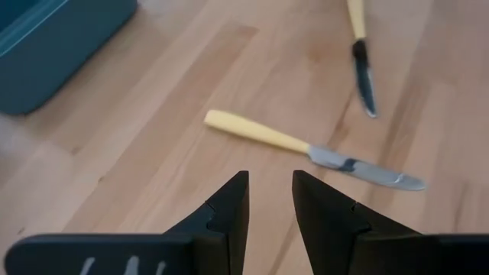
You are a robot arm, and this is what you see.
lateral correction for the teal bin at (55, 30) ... Left 0.219 m.
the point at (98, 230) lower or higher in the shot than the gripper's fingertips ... Lower.
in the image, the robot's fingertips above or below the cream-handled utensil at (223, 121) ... Below.
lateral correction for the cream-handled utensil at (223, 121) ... Left 0.035 m.
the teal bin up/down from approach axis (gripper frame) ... Up 0.076 m.
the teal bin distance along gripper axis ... 0.194 m.
